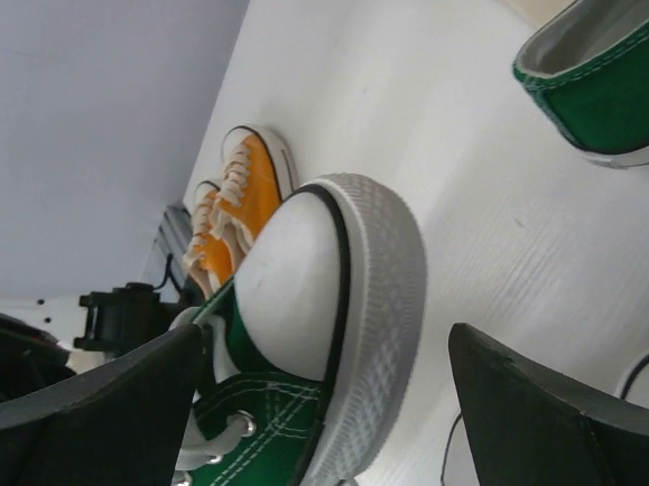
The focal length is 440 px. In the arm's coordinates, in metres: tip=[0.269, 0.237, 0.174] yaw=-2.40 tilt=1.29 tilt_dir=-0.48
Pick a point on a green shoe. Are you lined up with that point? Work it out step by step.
Green shoe: pixel (315, 321)
Going straight down, the gripper lands at: (325, 331)
Offset right in the picture ≈ 0.020 m (measured parallel to the ground, though from here the point appears left of the landing spot)
Offset up in the picture ≈ -0.001 m
Picture right, in the arm's axes = (cos(yaw), sin(yaw)) = (cos(-2.40), sin(-2.40)) = (-0.737, -0.675)
Picture up, in the arm's axes = (-sin(yaw), cos(yaw)) = (0.675, -0.737)
Move = offset right * picture right + offset up * picture up = 0.020 * (-0.737, -0.675) + (-0.001) * (0.675, -0.737) = (-0.015, -0.013) m
Target = tip + move = (0.269, 0.237) + (-0.015, -0.013) = (0.254, 0.224) m
Length of the move = sqrt((-0.015)^2 + (-0.013)^2) = 0.01985 m
Lined up (within 0.02 m)? 0.01985 < 0.02, so yes
